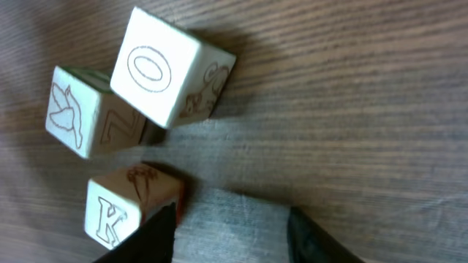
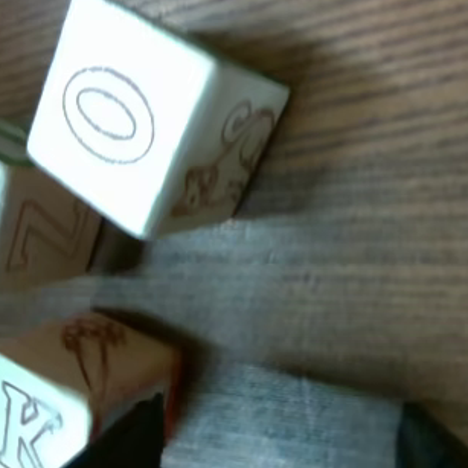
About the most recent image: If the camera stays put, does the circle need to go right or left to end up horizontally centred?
Right.
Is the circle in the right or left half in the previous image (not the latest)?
Left.
